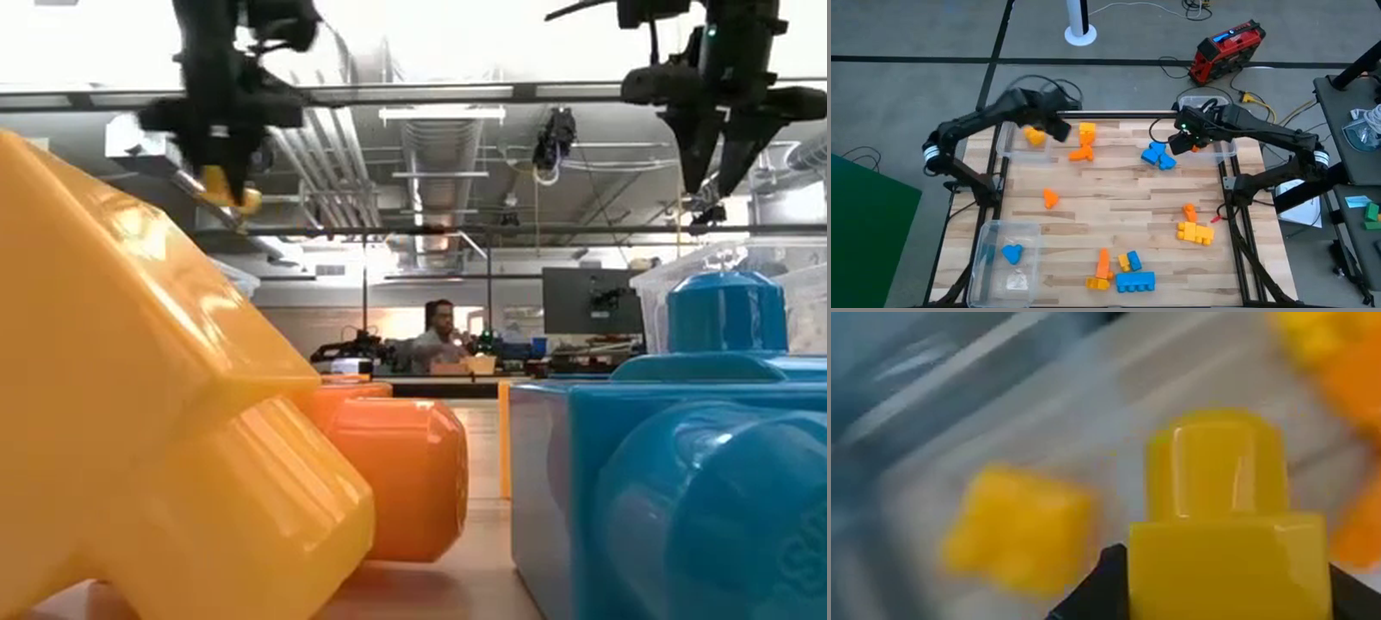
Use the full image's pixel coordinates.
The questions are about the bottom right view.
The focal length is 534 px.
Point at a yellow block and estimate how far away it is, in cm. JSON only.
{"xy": [1227, 574], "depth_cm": 8.0}
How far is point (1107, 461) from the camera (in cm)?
33.2
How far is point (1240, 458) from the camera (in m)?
0.088
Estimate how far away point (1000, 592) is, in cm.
34.1
